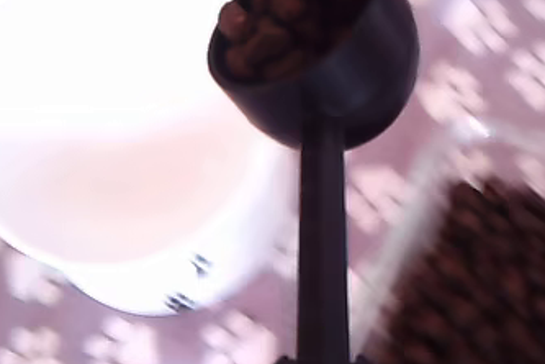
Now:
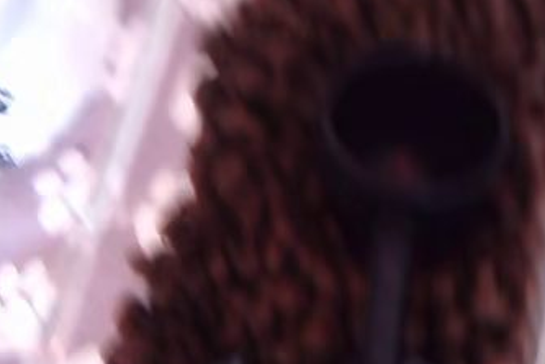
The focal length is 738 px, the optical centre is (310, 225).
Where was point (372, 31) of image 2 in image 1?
[531, 312]
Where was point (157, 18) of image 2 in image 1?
hidden
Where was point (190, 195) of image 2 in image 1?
out of view
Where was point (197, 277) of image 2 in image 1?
out of view
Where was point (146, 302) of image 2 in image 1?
out of view
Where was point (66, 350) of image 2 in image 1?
out of view
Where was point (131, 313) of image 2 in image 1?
out of view
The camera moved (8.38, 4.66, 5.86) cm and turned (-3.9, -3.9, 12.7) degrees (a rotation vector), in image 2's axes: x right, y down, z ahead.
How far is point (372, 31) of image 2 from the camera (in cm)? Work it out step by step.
Match in image 1: (531, 312)
Lens distortion: small
Corrected for the turn = (531, 312) rotated by (3.9, 3.9, -12.7) degrees = (594, 206)
Shift in x = 594 - 372 = 222 px
Pixels from centre = 594 - 310 = 284 px
Depth = (focal length * move right - pixels from centre * move ahead) / shift = (738 * 8.38 - 284 * 5.86) / 222 = (6184.44 - 1664.24) / 222 = 4520.2 / 222 = 20.4 cm
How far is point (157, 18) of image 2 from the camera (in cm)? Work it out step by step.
Match in image 1: hidden, so can't triangulate
Depth by eye: about 27.6 cm
